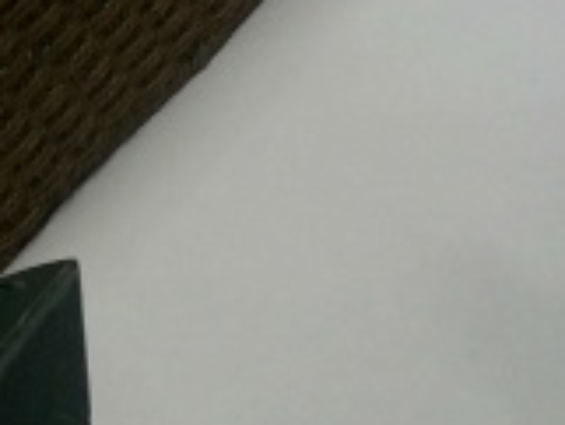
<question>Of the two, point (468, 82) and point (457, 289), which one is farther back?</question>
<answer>point (468, 82)</answer>
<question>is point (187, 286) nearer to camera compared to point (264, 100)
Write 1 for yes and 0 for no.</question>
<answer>1</answer>
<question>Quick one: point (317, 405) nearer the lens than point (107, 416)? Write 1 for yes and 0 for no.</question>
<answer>1</answer>
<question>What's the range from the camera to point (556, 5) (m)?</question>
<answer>0.317 meters</answer>
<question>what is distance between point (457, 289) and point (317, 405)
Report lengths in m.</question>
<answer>0.061 meters</answer>
